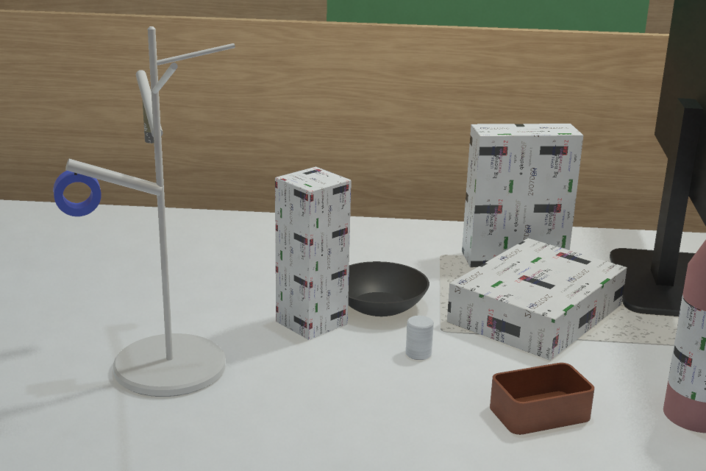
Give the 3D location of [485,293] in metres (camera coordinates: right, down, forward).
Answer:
(0.175, 0.076, 1.281)

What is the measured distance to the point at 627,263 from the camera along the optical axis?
59.30 inches

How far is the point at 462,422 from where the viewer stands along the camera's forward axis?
110.7 cm

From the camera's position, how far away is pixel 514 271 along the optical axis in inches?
53.11

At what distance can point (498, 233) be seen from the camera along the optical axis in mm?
1486

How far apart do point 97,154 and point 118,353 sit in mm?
734

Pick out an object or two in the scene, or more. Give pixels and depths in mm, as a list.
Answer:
- box (520, 187): 1460 mm

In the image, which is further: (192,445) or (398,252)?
(398,252)

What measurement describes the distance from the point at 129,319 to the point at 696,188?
2.631 feet

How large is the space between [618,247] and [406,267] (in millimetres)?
407

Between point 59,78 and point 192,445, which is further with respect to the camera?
point 59,78

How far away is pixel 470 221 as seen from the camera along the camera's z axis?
4.903 feet

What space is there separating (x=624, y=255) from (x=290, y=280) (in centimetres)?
57.8

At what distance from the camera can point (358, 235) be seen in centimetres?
161.8

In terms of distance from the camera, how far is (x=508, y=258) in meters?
1.389

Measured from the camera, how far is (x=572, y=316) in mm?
1259

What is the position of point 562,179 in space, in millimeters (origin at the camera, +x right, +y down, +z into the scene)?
(317, -85, 1462)

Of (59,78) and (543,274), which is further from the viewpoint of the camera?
(59,78)
